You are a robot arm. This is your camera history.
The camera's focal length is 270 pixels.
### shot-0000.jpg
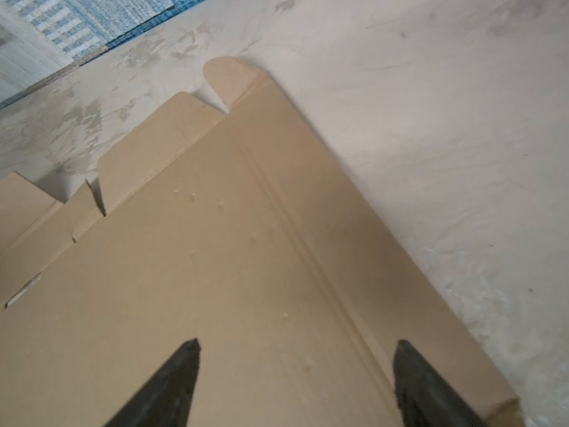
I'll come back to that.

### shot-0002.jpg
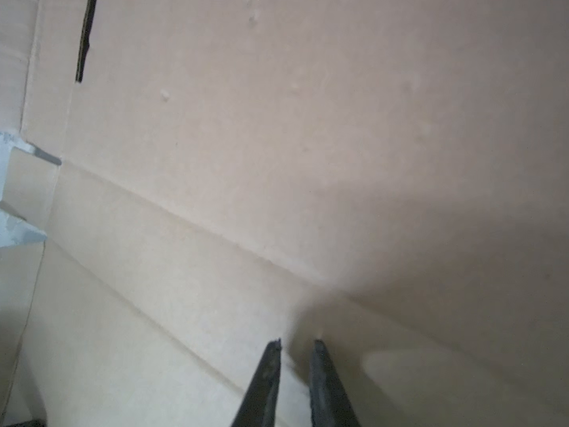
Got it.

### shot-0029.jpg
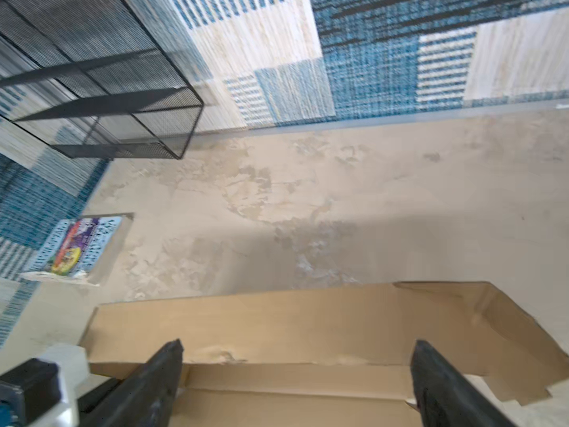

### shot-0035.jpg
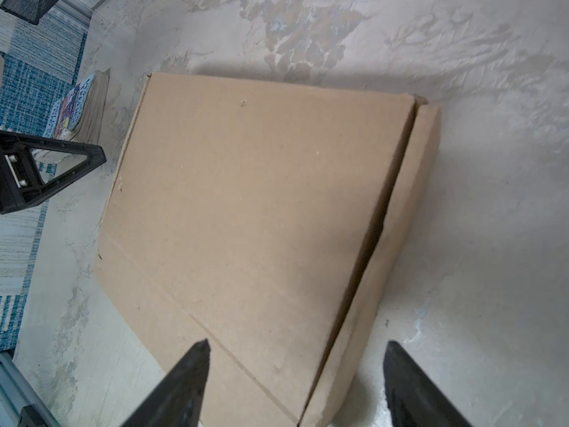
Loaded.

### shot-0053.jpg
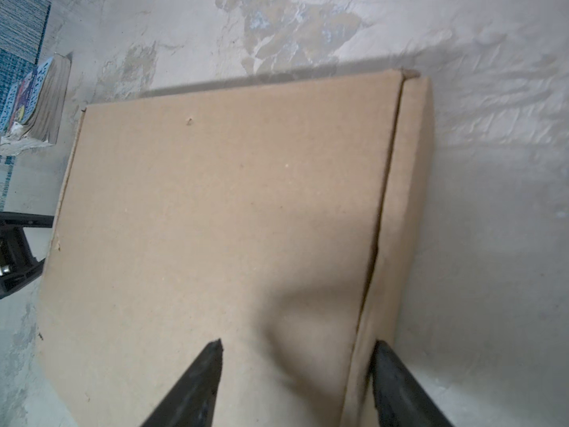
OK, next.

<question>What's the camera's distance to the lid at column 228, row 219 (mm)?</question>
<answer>about 130 mm</answer>
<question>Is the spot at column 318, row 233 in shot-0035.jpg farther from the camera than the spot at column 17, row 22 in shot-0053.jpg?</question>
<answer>no</answer>
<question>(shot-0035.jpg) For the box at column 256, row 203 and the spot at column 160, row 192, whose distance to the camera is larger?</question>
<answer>the spot at column 160, row 192</answer>
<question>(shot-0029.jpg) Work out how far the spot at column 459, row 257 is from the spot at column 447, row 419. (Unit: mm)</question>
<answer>about 287 mm</answer>
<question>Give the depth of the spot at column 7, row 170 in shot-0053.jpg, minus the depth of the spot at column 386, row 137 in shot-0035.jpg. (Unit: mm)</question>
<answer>446 mm</answer>
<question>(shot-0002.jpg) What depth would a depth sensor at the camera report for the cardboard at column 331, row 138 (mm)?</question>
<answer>about 95 mm</answer>
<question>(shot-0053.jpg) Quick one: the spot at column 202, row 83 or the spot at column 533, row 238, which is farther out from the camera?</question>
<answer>the spot at column 202, row 83</answer>
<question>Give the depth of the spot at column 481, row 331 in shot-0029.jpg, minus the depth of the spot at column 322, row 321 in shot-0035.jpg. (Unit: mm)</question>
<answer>25 mm</answer>
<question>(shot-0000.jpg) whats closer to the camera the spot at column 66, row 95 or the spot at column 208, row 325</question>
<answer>the spot at column 208, row 325</answer>
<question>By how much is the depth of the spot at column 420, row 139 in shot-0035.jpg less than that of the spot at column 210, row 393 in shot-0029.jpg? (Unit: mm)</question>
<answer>227 mm</answer>
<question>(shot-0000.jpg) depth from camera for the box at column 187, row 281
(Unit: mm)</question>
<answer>about 226 mm</answer>
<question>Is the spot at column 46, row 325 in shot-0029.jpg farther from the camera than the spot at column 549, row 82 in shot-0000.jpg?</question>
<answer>yes</answer>
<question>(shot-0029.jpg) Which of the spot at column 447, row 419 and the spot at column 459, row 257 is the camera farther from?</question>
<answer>the spot at column 459, row 257</answer>
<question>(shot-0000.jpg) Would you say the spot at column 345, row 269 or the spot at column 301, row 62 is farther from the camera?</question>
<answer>the spot at column 301, row 62</answer>
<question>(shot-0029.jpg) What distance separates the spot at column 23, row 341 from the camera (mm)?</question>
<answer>about 518 mm</answer>
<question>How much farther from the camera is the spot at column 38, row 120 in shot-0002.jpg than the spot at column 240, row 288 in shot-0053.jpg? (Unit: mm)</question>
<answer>86 mm</answer>
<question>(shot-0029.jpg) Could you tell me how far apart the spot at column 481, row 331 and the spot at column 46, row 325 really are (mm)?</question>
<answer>about 674 mm</answer>
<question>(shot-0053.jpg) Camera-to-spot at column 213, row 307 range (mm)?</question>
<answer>about 127 mm</answer>
